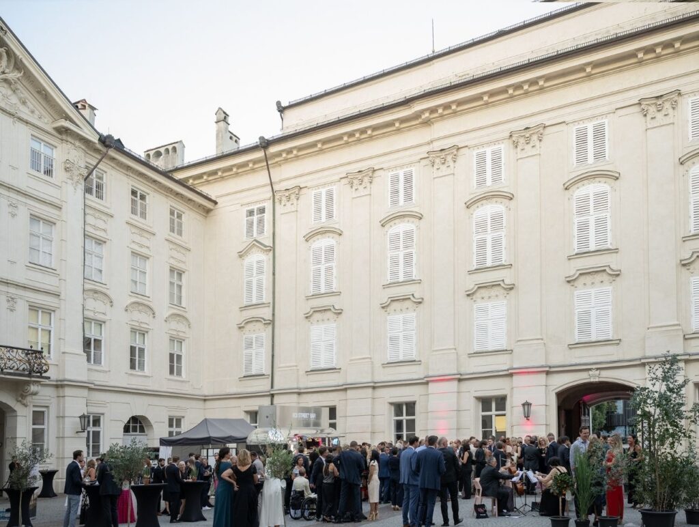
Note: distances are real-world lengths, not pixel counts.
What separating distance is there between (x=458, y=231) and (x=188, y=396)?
13.9m

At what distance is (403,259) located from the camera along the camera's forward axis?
1300 inches

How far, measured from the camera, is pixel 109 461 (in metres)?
17.4

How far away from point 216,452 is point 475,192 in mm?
14151

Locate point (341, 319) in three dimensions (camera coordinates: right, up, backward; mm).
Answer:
(-317, -2247, -34250)

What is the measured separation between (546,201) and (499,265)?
2840 millimetres

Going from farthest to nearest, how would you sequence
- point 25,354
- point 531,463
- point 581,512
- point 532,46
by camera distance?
point 532,46, point 25,354, point 531,463, point 581,512

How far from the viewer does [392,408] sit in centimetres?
3259

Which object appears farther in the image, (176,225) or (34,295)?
(176,225)

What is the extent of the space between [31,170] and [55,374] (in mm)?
7140

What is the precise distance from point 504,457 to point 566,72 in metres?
14.5

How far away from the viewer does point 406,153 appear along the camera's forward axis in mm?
33781

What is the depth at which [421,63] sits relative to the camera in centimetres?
3556

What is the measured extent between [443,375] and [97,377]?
12.8 metres

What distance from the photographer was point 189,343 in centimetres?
3716

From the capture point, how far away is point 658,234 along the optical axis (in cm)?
2758

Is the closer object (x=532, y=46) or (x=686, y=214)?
(x=686, y=214)

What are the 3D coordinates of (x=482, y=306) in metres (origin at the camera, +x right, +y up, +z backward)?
(4.83, -1.55, -30.83)

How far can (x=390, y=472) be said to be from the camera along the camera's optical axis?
23.3m

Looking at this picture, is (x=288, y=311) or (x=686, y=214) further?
(x=288, y=311)

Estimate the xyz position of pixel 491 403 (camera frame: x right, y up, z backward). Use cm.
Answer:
(511, -501, -3045)

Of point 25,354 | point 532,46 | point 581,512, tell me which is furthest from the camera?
point 532,46

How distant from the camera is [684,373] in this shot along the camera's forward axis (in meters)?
26.6
